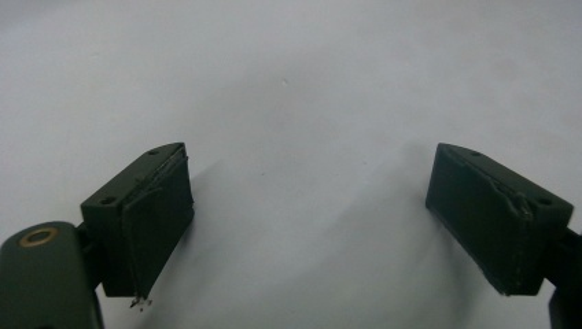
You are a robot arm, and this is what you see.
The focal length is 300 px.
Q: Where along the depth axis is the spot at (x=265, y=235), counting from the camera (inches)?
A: 3.9 in
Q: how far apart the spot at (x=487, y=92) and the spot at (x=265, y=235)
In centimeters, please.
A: 10.8 cm
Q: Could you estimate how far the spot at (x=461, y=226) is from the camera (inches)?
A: 3.1 in
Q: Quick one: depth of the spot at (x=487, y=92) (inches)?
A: 4.8 in
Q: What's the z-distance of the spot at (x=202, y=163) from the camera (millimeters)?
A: 108 mm
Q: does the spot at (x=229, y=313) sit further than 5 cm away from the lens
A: yes
